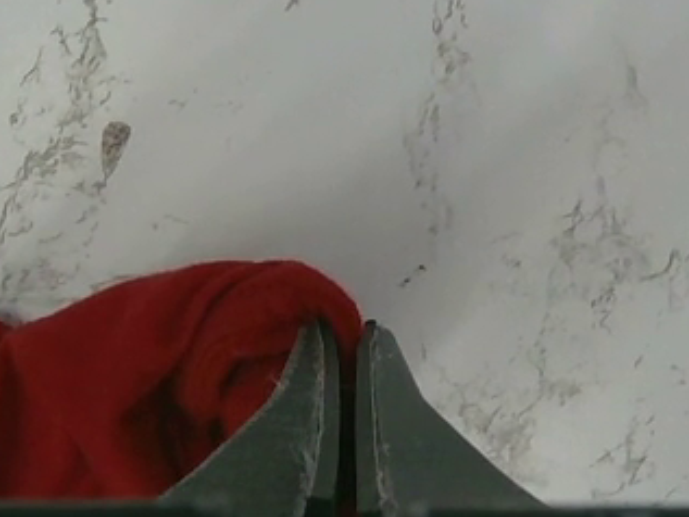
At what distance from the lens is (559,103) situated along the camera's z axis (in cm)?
24.7

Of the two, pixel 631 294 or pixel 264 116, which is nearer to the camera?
pixel 264 116

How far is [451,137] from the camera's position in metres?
0.245

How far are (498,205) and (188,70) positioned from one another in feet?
0.320

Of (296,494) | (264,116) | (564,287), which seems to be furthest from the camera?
(564,287)

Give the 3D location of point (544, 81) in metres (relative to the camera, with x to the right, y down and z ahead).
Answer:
(0.058, -0.052, 0.245)

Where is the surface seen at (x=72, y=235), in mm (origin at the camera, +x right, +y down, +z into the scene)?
(-75, -6, 237)

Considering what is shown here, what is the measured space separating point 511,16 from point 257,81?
7.5cm

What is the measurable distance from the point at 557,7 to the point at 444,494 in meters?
0.194

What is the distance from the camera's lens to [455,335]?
0.851 feet

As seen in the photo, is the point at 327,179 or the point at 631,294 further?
the point at 631,294

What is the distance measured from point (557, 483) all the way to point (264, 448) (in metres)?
0.205

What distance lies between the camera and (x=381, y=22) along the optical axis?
0.772ft

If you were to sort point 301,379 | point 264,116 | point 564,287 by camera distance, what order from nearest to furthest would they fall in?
point 301,379 < point 264,116 < point 564,287

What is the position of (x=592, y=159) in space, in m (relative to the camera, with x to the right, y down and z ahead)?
(0.074, -0.030, 0.252)

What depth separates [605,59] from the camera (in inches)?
9.68

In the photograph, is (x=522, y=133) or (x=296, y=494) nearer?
(x=296, y=494)

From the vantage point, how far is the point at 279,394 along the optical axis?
0.367ft

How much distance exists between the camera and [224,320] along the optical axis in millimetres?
162

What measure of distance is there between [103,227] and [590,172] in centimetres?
14.3

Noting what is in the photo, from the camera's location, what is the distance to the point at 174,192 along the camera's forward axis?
23.8cm

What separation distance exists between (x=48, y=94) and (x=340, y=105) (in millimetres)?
79

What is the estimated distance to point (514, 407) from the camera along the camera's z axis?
267 millimetres
